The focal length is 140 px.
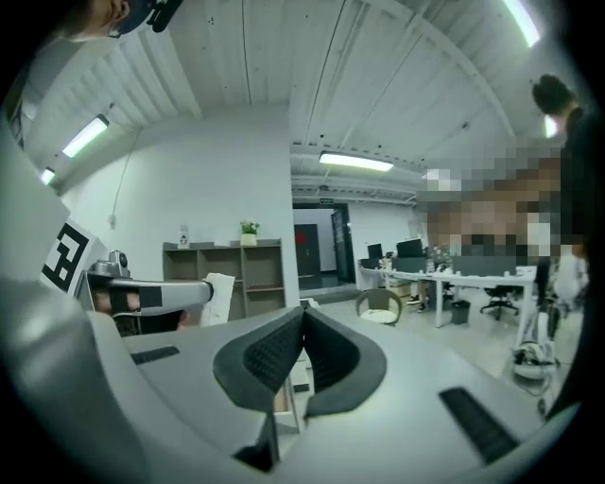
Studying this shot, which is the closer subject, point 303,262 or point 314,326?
point 314,326

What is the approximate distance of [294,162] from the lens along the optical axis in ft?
7.335

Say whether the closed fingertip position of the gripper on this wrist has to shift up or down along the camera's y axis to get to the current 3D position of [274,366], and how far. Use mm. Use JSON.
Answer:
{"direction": "down", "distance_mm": 24}

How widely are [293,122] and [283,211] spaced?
1353mm

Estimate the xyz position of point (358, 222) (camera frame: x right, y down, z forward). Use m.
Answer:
(1.464, -0.492, 3.753)

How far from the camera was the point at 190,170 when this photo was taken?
37.35 inches

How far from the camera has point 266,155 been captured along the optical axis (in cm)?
106.3

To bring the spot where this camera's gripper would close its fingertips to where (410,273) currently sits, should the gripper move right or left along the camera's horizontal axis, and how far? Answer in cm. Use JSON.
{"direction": "right", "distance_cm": 163.5}

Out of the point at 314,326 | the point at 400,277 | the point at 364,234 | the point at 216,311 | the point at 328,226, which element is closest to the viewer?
the point at 314,326

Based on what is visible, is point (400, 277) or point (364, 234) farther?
point (364, 234)

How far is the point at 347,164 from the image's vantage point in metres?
1.766

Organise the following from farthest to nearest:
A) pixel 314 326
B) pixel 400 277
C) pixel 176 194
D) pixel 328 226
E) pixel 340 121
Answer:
1. pixel 328 226
2. pixel 400 277
3. pixel 340 121
4. pixel 176 194
5. pixel 314 326

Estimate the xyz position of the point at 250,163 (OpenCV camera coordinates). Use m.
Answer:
(-0.444, -0.632, 1.034)

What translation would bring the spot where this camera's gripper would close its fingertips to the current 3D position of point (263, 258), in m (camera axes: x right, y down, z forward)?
(-0.285, 0.072, 0.851)

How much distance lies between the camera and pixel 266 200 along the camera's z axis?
3.331 feet

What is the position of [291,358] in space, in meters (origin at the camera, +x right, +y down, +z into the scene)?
(-0.010, 0.087, 0.086)

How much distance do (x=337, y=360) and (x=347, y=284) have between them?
3.917m

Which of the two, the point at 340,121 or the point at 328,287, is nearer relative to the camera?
the point at 340,121

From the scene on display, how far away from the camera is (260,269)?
0.945 m

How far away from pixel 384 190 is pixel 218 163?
3.787 metres

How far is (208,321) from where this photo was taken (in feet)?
0.425

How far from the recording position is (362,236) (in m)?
3.718

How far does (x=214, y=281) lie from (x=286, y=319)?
113 millimetres

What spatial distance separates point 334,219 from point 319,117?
2.932 m

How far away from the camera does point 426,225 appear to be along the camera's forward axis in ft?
12.486

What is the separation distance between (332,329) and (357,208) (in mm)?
4113

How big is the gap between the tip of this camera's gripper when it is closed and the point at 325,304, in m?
3.262
